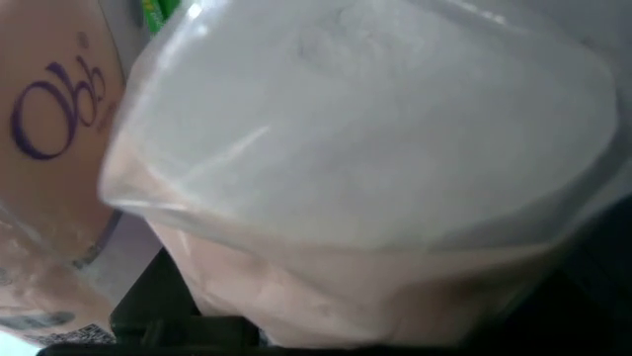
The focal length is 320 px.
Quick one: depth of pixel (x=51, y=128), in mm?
95

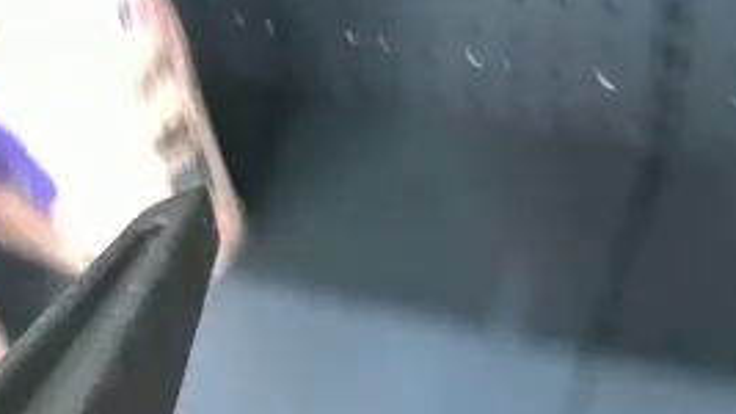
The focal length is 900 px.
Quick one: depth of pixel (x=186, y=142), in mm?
411

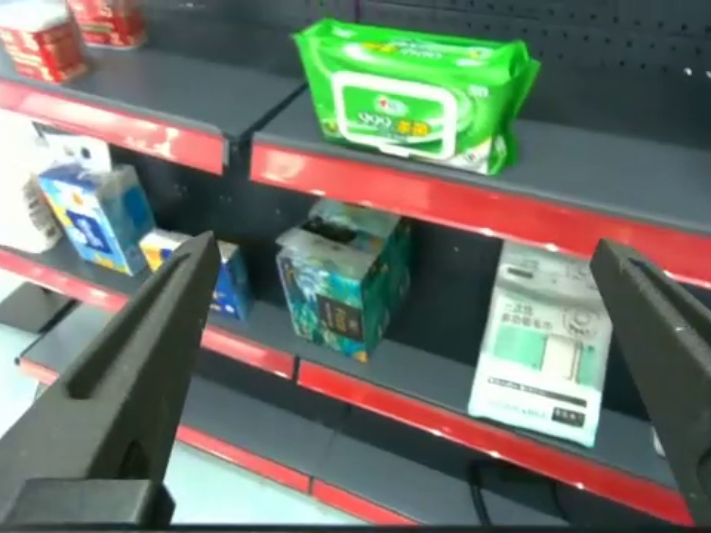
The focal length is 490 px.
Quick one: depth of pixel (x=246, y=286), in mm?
757

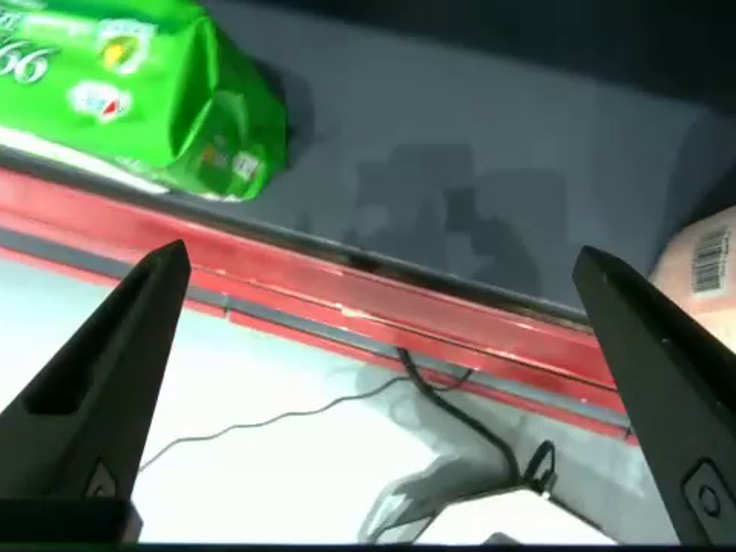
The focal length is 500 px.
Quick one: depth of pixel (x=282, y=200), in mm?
280

